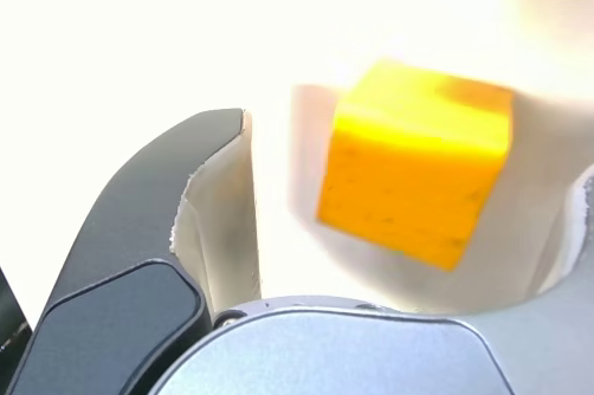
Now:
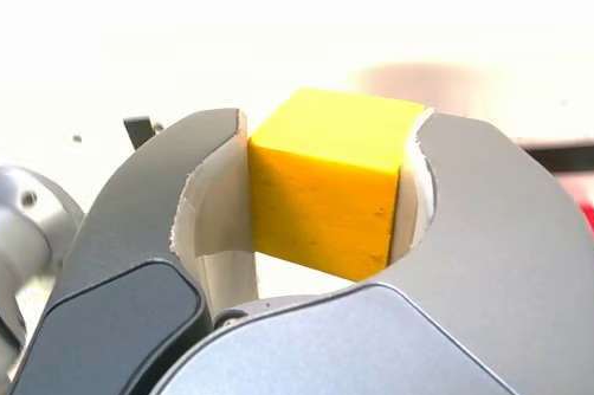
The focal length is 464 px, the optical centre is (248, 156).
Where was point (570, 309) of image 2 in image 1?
out of view
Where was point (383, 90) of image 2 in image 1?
out of view
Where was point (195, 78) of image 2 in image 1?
out of view
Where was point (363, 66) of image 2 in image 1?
out of view
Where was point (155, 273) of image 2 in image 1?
on the gripper
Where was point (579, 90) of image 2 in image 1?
out of view
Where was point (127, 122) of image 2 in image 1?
out of view
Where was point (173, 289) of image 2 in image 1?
on the gripper
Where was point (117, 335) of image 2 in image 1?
on the gripper
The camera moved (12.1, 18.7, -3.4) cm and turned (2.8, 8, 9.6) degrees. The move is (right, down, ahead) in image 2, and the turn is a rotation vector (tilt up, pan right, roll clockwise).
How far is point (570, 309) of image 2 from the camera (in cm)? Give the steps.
In image 1: out of view, so can't triangulate
Estimated depth: about 5.7 cm
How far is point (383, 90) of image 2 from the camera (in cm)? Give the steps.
In image 1: out of view, so can't triangulate
Estimated depth: about 23.4 cm
